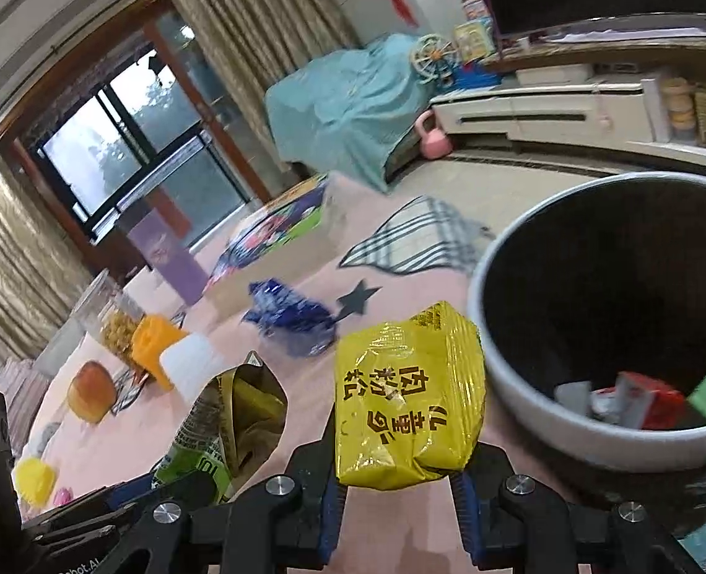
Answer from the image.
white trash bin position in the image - [518, 410]
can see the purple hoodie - NO
